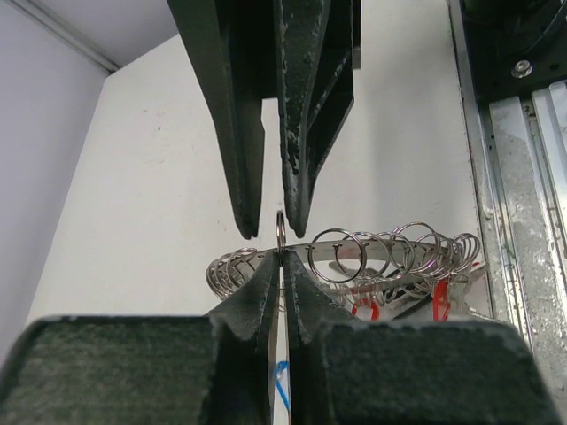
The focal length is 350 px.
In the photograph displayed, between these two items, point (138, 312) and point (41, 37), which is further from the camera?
point (41, 37)

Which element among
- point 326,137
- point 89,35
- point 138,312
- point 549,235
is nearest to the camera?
point 326,137

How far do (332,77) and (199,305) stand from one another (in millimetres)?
316

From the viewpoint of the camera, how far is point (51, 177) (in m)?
0.676

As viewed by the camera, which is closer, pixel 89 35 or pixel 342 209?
pixel 342 209

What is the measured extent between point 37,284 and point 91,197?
0.188m

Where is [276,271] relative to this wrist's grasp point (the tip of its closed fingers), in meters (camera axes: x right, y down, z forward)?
(-0.002, 0.001, -0.031)

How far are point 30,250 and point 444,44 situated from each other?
28.32 inches

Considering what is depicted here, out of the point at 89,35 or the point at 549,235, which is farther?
the point at 89,35

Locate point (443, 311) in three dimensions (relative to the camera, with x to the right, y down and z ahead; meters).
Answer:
(0.117, 0.070, 0.252)

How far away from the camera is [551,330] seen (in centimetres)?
22.1

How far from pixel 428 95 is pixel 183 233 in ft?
1.050

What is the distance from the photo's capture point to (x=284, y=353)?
93 millimetres

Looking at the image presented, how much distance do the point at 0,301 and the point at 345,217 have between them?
1.997 ft

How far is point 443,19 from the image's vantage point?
342mm

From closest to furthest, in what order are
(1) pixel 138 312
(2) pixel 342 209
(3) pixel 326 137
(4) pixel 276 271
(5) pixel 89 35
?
(4) pixel 276 271
(3) pixel 326 137
(2) pixel 342 209
(1) pixel 138 312
(5) pixel 89 35

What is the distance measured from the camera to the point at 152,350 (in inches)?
1.27

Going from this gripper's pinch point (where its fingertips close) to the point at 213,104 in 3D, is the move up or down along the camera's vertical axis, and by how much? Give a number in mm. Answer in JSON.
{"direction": "up", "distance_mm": 55}

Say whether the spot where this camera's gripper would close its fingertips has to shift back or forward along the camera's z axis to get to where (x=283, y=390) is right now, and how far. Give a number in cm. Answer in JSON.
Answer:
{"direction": "back", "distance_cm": 4.5}

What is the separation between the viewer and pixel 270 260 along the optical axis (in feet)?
0.418

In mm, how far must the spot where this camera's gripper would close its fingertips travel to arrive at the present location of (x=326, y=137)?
55

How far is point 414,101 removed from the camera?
0.329m

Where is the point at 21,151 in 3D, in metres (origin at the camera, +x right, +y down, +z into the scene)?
(-0.488, -0.119, 0.639)

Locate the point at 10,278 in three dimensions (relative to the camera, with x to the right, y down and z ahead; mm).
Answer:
(-473, 108, 594)

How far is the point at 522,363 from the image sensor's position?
1.25 inches

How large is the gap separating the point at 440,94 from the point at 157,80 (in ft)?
1.680

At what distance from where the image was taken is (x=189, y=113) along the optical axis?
535mm
